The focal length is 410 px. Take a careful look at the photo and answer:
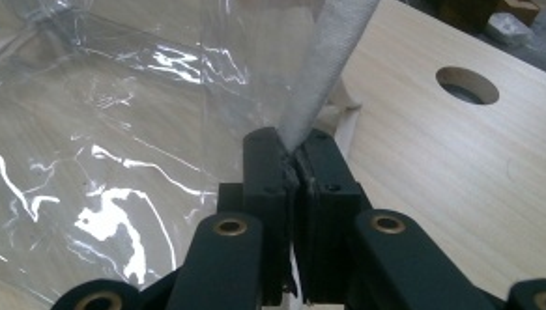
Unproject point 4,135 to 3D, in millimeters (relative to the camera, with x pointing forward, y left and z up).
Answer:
(221, 154, 11)

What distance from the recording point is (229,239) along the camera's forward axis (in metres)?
0.069

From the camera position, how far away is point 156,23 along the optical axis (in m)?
0.323

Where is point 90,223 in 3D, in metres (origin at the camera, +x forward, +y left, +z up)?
(0.196, 0.090, -0.034)

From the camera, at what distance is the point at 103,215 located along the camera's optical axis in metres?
0.200

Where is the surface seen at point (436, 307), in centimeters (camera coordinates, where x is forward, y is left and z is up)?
(5.6, -2.1, -2.0)

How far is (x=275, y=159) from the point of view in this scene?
0.092 meters

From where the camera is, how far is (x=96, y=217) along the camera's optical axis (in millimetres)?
198

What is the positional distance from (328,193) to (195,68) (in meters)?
0.234

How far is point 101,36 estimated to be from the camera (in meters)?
0.301

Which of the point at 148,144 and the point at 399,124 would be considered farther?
the point at 399,124

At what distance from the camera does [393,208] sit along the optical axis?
0.234 meters

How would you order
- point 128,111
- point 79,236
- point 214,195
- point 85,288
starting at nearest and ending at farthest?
point 85,288 → point 79,236 → point 214,195 → point 128,111

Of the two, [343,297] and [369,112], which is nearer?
[343,297]

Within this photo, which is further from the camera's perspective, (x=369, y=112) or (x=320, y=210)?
(x=369, y=112)

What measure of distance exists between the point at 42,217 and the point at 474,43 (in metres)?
0.379

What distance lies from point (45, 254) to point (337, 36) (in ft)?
0.551

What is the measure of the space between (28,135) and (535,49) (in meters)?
2.062

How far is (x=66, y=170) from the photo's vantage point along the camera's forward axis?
0.213 meters

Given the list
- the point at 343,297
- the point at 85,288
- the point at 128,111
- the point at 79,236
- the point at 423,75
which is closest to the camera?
the point at 85,288

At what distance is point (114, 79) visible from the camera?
27.0 centimetres

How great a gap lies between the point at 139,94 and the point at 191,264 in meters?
0.222

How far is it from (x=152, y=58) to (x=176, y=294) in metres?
0.263
